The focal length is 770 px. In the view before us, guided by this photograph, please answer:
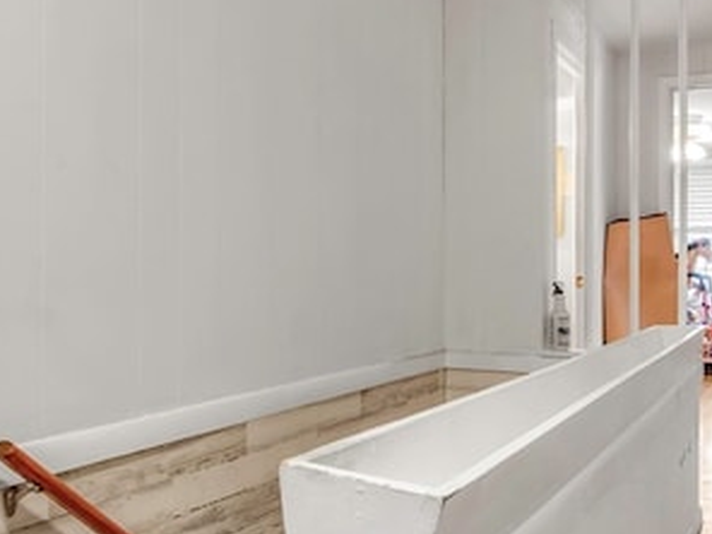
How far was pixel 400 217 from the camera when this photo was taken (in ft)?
10.1

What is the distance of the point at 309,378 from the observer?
2.50 m

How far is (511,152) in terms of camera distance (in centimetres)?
334

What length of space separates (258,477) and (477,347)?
1.40 meters

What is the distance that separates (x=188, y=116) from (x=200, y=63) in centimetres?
15

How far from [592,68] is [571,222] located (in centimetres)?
83

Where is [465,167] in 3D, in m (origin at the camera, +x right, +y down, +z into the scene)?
(0.50, -0.45, 3.42)

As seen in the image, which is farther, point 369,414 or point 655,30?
point 655,30

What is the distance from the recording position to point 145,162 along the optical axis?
6.36 feet

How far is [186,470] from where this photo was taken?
204cm

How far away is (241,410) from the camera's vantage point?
2.20 m

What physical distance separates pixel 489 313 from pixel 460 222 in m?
0.43

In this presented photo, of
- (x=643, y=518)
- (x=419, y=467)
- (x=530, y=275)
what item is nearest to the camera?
(x=419, y=467)

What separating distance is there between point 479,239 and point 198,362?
1.68 metres

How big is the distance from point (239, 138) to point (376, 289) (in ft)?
3.00

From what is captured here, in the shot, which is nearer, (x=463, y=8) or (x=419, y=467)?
(x=419, y=467)

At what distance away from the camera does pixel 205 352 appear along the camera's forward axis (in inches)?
82.9

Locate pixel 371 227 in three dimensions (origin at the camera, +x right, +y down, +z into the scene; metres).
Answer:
(0.07, -0.15, 2.87)

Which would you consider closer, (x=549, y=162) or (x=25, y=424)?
(x=25, y=424)

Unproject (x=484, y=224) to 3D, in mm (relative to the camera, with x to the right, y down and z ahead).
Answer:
(586, -189, 3389)

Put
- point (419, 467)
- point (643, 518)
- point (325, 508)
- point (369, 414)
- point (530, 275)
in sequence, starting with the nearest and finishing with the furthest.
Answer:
point (325, 508), point (419, 467), point (643, 518), point (369, 414), point (530, 275)

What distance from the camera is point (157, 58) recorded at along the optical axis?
197 centimetres

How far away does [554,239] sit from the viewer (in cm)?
339
